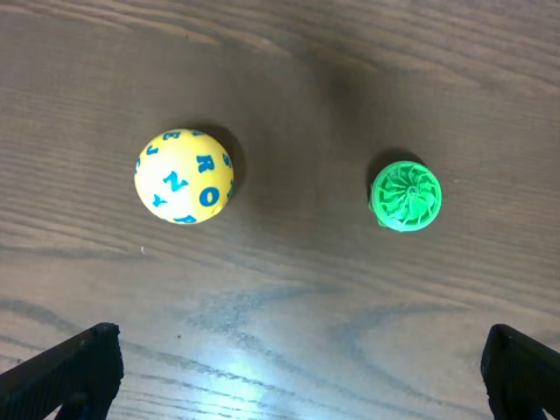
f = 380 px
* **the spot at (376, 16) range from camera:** 31.7cm.
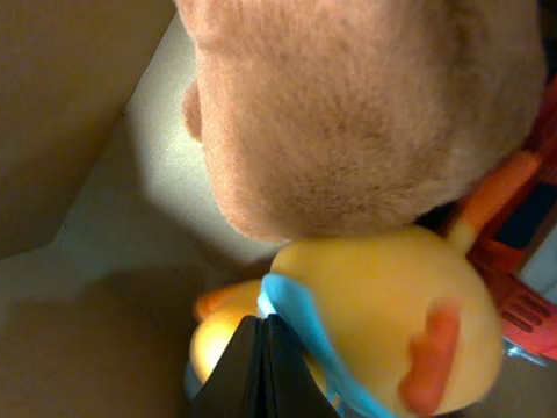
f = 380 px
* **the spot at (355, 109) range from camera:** 7.8cm.
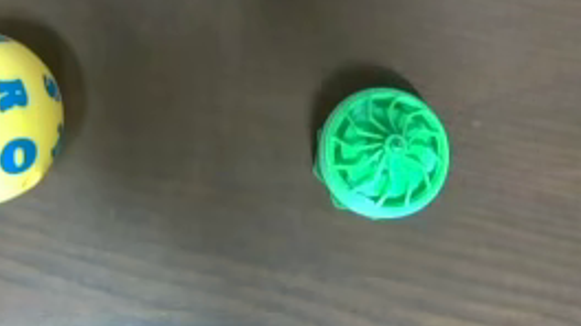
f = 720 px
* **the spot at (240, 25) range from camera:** 31.3cm.
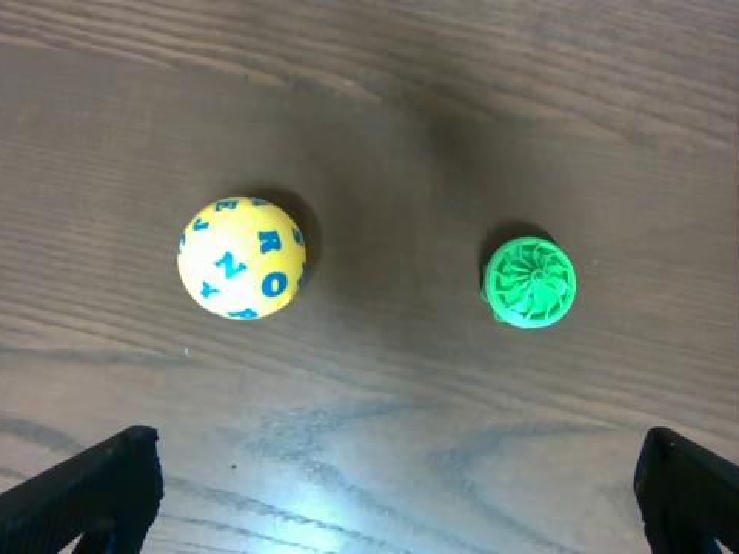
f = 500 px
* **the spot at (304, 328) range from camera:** 30.0cm.
